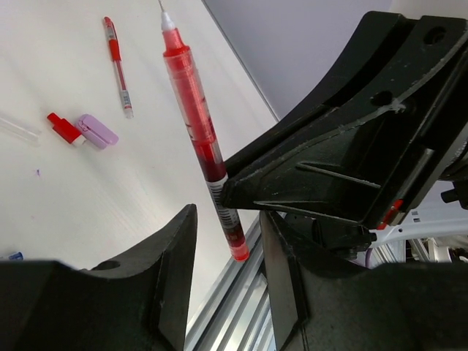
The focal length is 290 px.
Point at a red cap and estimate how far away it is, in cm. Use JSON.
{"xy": [66, 129], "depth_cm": 29.4}
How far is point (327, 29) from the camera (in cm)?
60.3
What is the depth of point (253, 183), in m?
0.12
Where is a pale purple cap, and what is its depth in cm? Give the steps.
Pixel: (93, 129)
Edge pixels: (90, 140), (102, 124)
Size in the image = sqrt((102 - 90)^2 + (140 - 124)^2) = 20 px
Real size: about 2.2 cm
Depth = focal length * real size / size in the image = 290 * 2.2 / 20 = 31.9 cm
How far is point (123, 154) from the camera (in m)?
0.34
